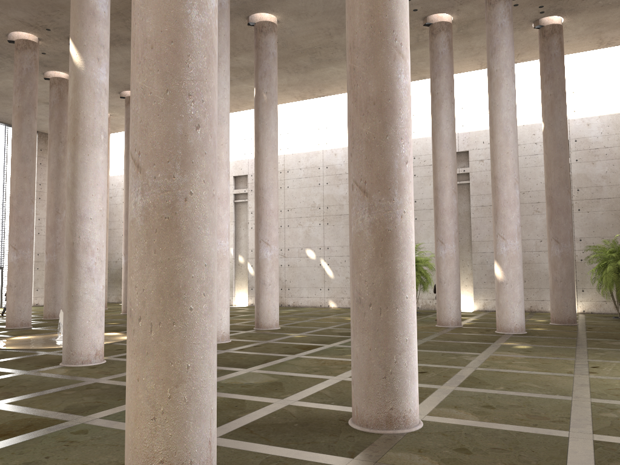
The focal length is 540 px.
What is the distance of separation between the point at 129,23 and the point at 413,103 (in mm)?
13569

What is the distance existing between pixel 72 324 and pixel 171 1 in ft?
26.3

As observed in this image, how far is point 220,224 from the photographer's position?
14291mm

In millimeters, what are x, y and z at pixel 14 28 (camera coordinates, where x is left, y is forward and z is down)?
(10399, 18878, -7185)

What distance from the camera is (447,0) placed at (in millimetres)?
17258

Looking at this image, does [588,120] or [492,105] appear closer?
[492,105]

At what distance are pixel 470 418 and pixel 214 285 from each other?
3.83 meters

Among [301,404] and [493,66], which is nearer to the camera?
[301,404]

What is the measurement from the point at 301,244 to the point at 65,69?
13706mm

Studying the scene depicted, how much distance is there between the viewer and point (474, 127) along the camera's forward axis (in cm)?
2474

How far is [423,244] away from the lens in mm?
25478

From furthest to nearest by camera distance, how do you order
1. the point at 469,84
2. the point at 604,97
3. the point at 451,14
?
the point at 469,84, the point at 604,97, the point at 451,14

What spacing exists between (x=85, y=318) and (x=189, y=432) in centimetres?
722

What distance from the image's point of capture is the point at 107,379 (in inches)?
368

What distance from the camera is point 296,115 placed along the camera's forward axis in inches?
1144

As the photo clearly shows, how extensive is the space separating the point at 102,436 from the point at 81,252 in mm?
5708

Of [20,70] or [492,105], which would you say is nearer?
[492,105]

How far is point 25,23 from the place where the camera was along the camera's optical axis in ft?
60.8

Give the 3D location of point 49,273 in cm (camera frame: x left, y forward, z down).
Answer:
(1084, 2238, 170)

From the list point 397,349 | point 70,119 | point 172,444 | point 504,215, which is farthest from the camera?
point 504,215

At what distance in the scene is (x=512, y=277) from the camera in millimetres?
15580

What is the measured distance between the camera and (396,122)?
6.38 meters

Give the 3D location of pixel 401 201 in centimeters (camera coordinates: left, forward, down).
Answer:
(-108, 633, -36)
